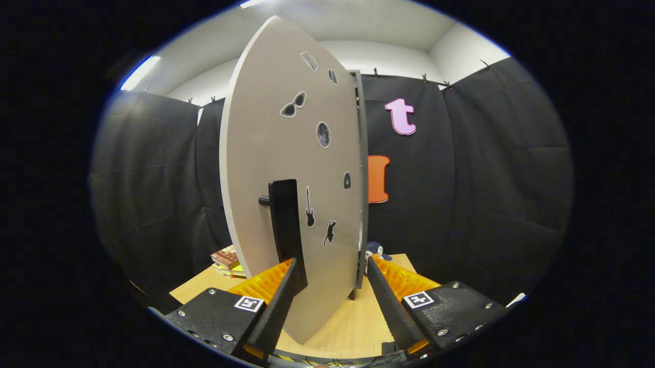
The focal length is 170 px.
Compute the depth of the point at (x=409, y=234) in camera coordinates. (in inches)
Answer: 35.2 inches
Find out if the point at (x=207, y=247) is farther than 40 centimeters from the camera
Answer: Yes
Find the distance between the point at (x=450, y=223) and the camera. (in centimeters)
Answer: 81.3 centimeters
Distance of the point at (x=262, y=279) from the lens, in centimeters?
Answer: 9.9 centimeters
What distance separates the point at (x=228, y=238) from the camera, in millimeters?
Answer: 1008 millimeters
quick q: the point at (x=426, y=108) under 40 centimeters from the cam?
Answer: No
